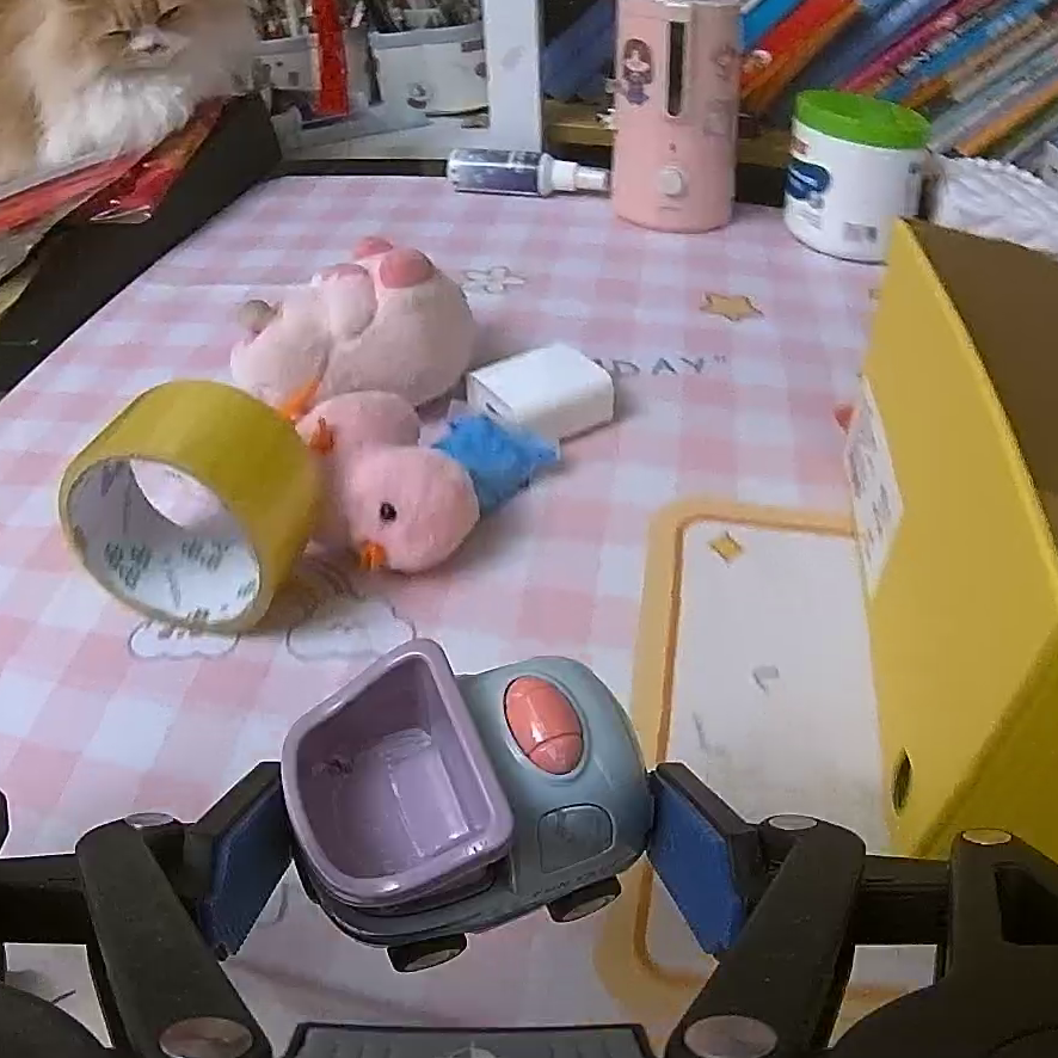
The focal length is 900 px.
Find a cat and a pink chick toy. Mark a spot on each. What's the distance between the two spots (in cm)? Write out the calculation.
Cat: pixel (4, 74), depth ≈ 53.9 cm
Pink chick toy: pixel (381, 323), depth ≈ 36.1 cm
Gap across the image ≈ 41.8 cm
Depth gap = 53.9 - 36.1 = 17.8 cm
Total distance = sqrt(gap across the image^2 + depth gap^2) = sqrt(41.8^2 + 17.8^2) = 45.4 cm
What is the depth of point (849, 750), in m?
0.265
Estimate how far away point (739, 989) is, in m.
0.064
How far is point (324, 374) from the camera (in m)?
0.369
